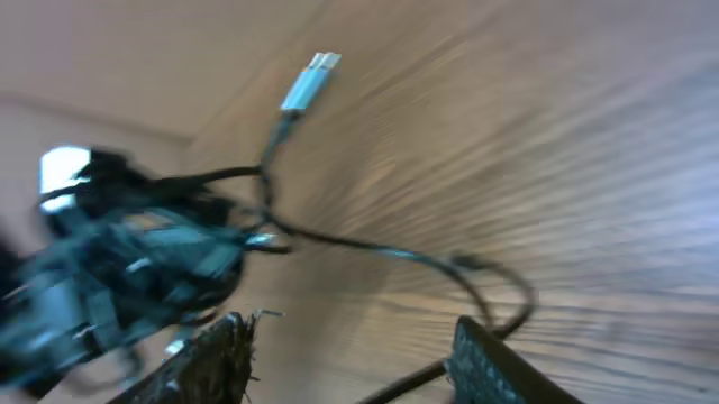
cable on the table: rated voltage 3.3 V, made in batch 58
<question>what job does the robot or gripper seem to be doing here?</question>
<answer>handling a cable, it seems</answer>
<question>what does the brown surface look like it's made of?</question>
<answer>it looks like wood, or something with a wood-grain finish.</answer>
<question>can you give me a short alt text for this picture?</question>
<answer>a blurry close-up of a dark cable on a wood-grain surface, with dark gripper fingers at the bottom edge.</answer>
<question>how much do we translate the arm in the plane normal to the approach direction to target the silver plug at (309, 81)
In millimetres, please.</question>
<answer>66 mm left, then 14 mm up</answer>
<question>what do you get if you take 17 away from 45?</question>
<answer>45 minus 17 is 28.</answer>
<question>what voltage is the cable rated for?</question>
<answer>the cable is rated for 3.3 V.</answer>
